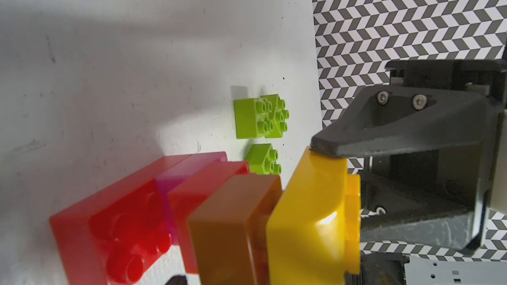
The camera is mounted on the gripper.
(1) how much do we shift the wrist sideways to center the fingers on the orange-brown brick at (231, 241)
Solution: 1.1 centimeters left
